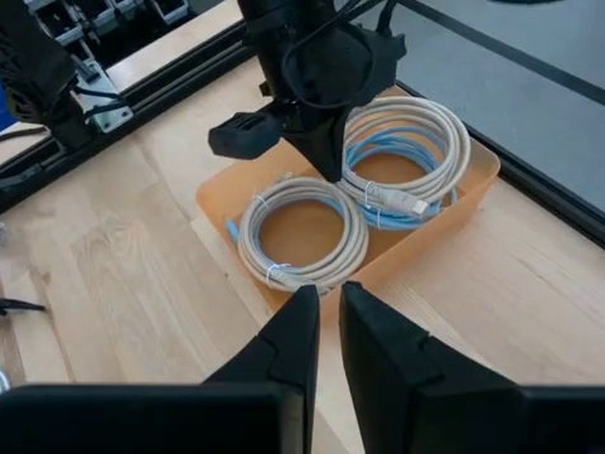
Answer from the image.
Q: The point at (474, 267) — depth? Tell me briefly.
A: Maybe 40.3 cm.
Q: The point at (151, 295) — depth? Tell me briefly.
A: Maybe 45.2 cm.
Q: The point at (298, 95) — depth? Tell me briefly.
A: Maybe 31.0 cm.
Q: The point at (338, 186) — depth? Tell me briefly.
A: Maybe 40.9 cm.
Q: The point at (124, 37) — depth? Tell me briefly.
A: Maybe 218.7 cm.
